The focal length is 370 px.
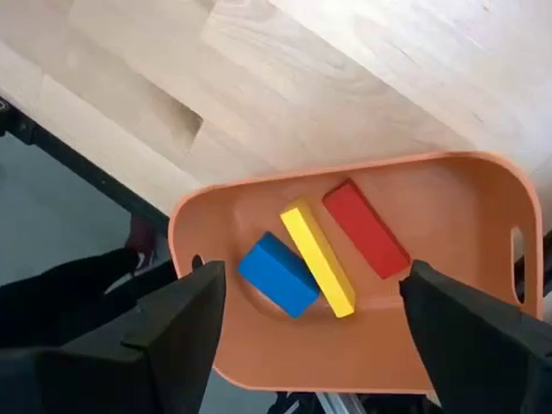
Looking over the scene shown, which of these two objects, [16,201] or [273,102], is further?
[16,201]

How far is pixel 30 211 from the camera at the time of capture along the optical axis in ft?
4.855

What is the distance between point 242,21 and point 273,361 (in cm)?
24.2

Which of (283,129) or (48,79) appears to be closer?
(283,129)

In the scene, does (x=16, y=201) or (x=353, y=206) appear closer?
(x=353, y=206)

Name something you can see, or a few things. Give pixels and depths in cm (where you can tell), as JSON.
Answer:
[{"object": "long red block", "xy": [365, 228], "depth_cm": 26.7}, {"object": "orange tray", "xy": [487, 173]}, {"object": "long yellow block", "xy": [316, 259], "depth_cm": 27.1}, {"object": "long blue block", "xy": [278, 274], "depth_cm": 27.8}]

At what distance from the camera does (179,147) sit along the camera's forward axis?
302 millimetres

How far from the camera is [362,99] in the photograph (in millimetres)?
255

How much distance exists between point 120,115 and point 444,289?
0.292 meters

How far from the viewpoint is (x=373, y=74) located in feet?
0.815

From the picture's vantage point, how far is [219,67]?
273 millimetres

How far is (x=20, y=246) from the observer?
5.119 ft

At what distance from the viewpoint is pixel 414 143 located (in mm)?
256

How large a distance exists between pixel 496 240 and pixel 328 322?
13.7 cm

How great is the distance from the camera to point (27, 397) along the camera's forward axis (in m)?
0.035

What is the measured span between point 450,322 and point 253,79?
0.229 metres

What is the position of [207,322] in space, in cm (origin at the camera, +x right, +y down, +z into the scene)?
(-1.6, 2.6, 8.5)

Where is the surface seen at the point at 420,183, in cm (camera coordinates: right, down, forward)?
(10.2, -1.7, 26.1)
